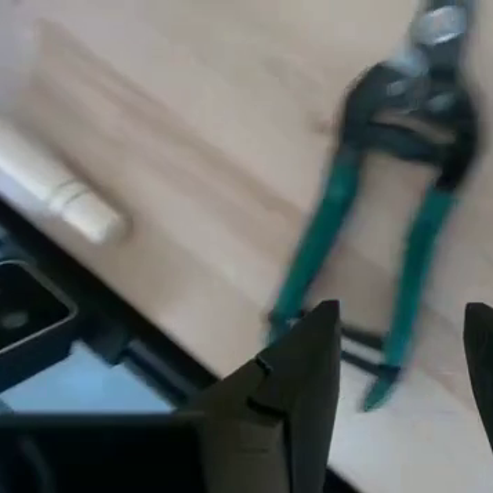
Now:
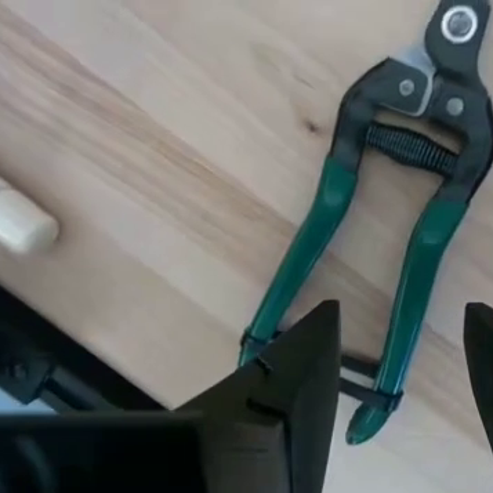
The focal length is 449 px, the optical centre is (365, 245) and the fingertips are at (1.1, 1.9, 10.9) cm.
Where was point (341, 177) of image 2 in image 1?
[344, 173]
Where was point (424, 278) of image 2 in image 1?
[422, 264]
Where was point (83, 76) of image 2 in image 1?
[143, 98]
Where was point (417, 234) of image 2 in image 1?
[416, 221]
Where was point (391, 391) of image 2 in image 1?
[396, 366]
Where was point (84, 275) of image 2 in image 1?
[148, 261]
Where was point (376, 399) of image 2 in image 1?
[384, 372]
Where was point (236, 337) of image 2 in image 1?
[265, 315]
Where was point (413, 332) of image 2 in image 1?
[414, 314]
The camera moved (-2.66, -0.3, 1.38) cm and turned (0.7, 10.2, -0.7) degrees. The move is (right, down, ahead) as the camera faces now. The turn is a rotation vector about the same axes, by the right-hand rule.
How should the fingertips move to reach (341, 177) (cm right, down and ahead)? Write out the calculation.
Match in image 1: (344, 173)
Lens distortion: small
Corrected for the turn = (344, 173) rotated by (-0.7, -10.2, 0.7) degrees = (263, 176)
Shift in x = 263 - 341 = -78 px
Pixels from centre = 263 - 365 = -102 px
Depth = (focal length * move right - pixels from centre * move ahead) / shift = (449 * (-2.66) - (-102) * 1.38) / (-78) = (-1194.34 - (-140.76)) / (-78) = -1053.58 / (-78) = 13.5 cm
Right of the camera = (x - centre x) * depth / focal length = (341 - 365) * 13.5 / 449 = -0.7 cm
Down from the camera = (y - centre y) * depth / focal length = (177 - 245) * 13.5 / 449 = -2.0 cm
Offset = (right, down, depth) - fingertips = (-0.7, -2.0, 13.5) - (1.1, 1.9, 10.9) = (-1.8, -3.9, 2.6) cm
If I closed now, would that point be between the fingertips? no
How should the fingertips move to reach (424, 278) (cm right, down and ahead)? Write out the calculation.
Match in image 1: (422, 264)
Lens distortion: small
Corrected for the turn = (422, 264) rotated by (-0.7, -10.2, 0.7) degrees = (341, 270)
Shift in x = 341 - 424 = -83 px
Pixels from centre = 341 - 365 = -24 px
Depth = (focal length * move right - pixels from centre * move ahead) / shift = (449 * (-2.66) - (-24) * 1.38) / (-83) = (-1194.34 - (-33.12)) / (-83) = -1161.22 / (-83) = 14.0 cm
Right of the camera = (x - centre x) * depth / focal length = (424 - 365) * 14.0 / 449 = 1.8 cm
Down from the camera = (y - centre y) * depth / focal length = (278 - 245) * 14.0 / 449 = 1.0 cm
Offset = (right, down, depth) - fingertips = (1.8, 1.0, 14.0) - (1.1, 1.9, 10.9) = (0.7, -0.9, 3.1) cm
If I closed now, would that point be between the fingertips? no
